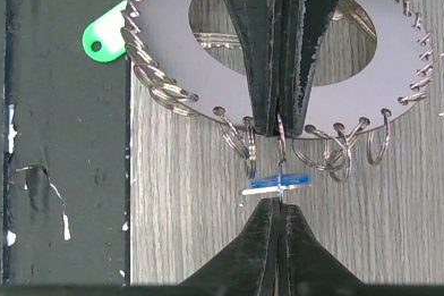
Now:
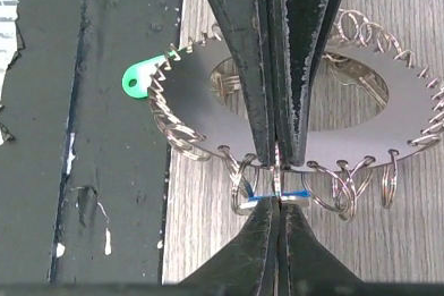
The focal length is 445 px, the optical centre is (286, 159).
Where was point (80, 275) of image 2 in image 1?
[38, 263]
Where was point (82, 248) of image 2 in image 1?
[36, 235]
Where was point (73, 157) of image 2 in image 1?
[14, 133]
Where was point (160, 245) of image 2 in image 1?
[125, 227]
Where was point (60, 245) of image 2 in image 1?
[10, 233]
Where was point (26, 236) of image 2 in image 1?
out of view
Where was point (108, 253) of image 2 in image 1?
[67, 238]
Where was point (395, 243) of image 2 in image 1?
[370, 214]
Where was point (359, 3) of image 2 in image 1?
out of view
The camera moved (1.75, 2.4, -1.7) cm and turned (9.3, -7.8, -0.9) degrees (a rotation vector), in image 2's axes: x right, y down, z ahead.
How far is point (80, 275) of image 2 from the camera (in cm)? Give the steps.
Same point in image 1: (38, 263)
Lens distortion: small
With the camera's turn undone = (38, 263) rotated by (-9.3, 7.8, 0.9) degrees = (100, 330)
Disparity in y = 330 − 275 = 55 px
Pixels from centre = 330 − 159 = 171 px
Depth = (focal length × move down − pixels from centre × move ahead) ÷ disparity = (445 × 2.4 − 171 × (-1.7)) ÷ 55 = (1068 − (-290.7)) ÷ 55 = 1358.7 ÷ 55 = 24.7 cm
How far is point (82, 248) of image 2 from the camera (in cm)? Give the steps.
Same point in image 1: (36, 235)
Lens distortion: small
With the camera's turn undone = (36, 235) rotated by (-9.3, 7.8, 0.9) degrees = (101, 301)
Disparity in y = 301 − 248 = 53 px
Pixels from centre = 301 − 159 = 142 px
Depth = (focal length × move down − pixels from centre × move ahead) ÷ disparity = (445 × 2.4 − 142 × (-1.7)) ÷ 53 = (1068 − (-241.4)) ÷ 53 = 1309.4 ÷ 53 = 24.7 cm
